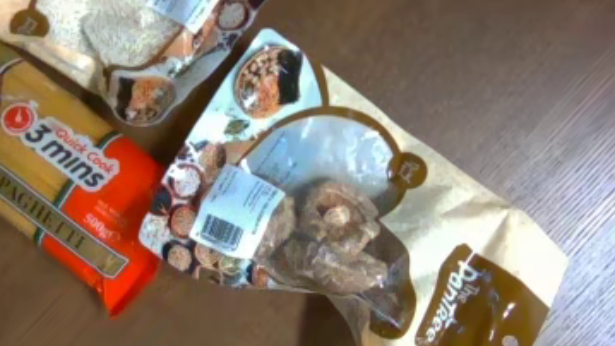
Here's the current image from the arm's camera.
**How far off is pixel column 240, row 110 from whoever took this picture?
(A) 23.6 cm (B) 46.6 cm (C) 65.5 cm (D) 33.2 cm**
(D)

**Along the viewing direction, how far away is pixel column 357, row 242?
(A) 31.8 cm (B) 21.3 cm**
(A)

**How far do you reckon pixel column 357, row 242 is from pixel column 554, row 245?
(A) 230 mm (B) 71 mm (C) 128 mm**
(C)

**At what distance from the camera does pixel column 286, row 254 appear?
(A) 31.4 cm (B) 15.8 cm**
(A)

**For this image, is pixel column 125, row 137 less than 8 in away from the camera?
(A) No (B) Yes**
(A)

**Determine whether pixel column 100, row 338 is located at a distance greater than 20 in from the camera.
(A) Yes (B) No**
(B)

